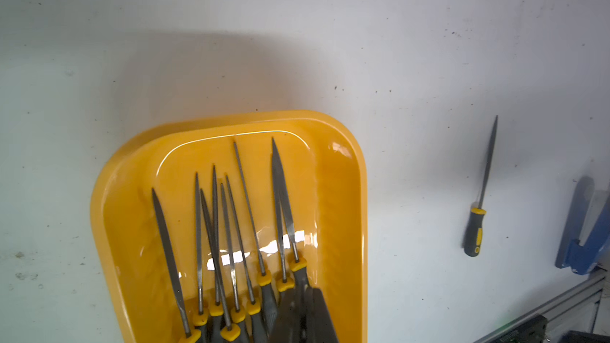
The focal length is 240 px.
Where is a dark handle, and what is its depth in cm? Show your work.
Position in the image: (474, 228)
Endpoints: (470, 256), (477, 208)
Apparent size = √((477 − 470)² + (256 − 208)²) = 49 px
Real size ≈ 6.1 cm
Distance from the camera = focal length × real size / apparent size = 240 × 6.1 / 49 = 29.9 cm
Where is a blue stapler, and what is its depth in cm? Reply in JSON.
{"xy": [590, 231], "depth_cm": 40.9}
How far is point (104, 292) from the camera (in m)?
0.196
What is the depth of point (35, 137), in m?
0.163
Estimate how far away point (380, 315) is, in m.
0.312
